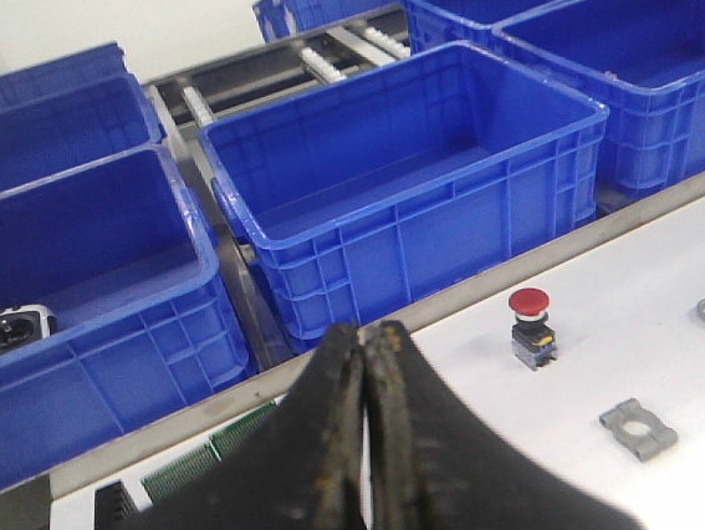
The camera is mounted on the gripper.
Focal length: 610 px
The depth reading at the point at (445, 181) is 0.626 m.
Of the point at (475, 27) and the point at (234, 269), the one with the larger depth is the point at (475, 27).
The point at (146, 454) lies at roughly 0.652 m from the camera.
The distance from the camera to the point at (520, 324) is 0.608 m.
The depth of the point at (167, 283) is 0.824 m.
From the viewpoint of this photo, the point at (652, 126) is 0.718 m away.
